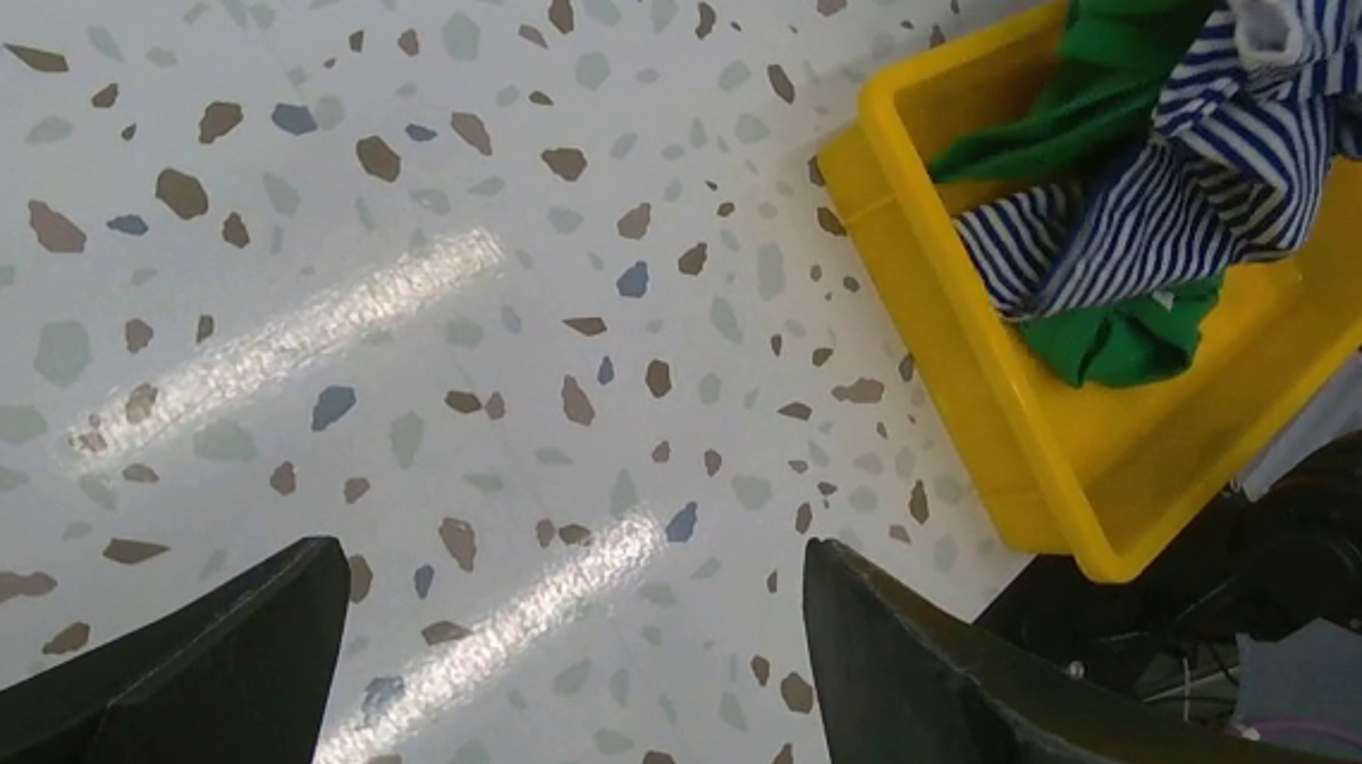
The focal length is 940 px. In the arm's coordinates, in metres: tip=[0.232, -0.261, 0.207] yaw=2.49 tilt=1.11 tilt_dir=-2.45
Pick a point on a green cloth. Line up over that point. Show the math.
Green cloth: at (1140, 5)
Where the gripper would land: (356, 582)
Offset right in the image ~ 0.294 m
Offset up in the image ~ 0.243 m
Image right, in the arm's axes = (cos(yaw), sin(yaw)) = (cos(2.49), sin(2.49)) = (-0.795, 0.606)
Image up, in the arm's axes = (-sin(yaw), cos(yaw)) = (-0.606, -0.795)
Move = offset right * image right + offset up * image up = 0.294 * (-0.795, 0.606) + 0.243 * (-0.606, -0.795) = (-0.381, -0.015) m
New position = tip + move = (0.232, -0.261) + (-0.381, -0.015) = (-0.149, -0.276) m
Distance to move = sqrt((-0.381)**2 + (-0.015)**2) = 0.381 m
Lined up to begin with (within 0.02 m)? 0.381 >= 0.02, so no
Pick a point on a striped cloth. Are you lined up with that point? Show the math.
Striped cloth: at (1267, 96)
Where the gripper would land: (356, 582)
Offset right in the image ~ 0.323 m
Offset up in the image ~ 0.193 m
Image right, in the arm's axes = (cos(yaw), sin(yaw)) = (cos(2.49), sin(2.49)) = (-0.795, 0.606)
Image up, in the arm's axes = (-sin(yaw), cos(yaw)) = (-0.606, -0.795)
Move = offset right * image right + offset up * image up = 0.323 * (-0.795, 0.606) + 0.193 * (-0.606, -0.795) = (-0.374, 0.042) m
New position = tip + move = (0.232, -0.261) + (-0.374, 0.042) = (-0.142, -0.219) m
Distance to move = sqrt((-0.374)**2 + 0.042**2) = 0.376 m
Lined up (within 0.02 m)? 0.376 >= 0.02, so no
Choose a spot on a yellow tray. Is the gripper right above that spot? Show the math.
Yellow tray: at (1119, 488)
Where the gripper would land: (356, 582)
Offset right in the image ~ 0.372 m
Offset up in the image ~ 0.051 m
Image right, in the arm's axes = (cos(yaw), sin(yaw)) = (cos(2.49), sin(2.49)) = (-0.795, 0.606)
Image up, in the arm's axes = (-sin(yaw), cos(yaw)) = (-0.606, -0.795)
Move = offset right * image right + offset up * image up = 0.372 * (-0.795, 0.606) + 0.051 * (-0.606, -0.795) = (-0.327, 0.185) m
New position = tip + move = (0.232, -0.261) + (-0.327, 0.185) = (-0.095, -0.076) m
Distance to move = sqrt((-0.327)**2 + 0.185**2) = 0.376 m
Lined up (within 0.02 m)? 0.376 >= 0.02, so no
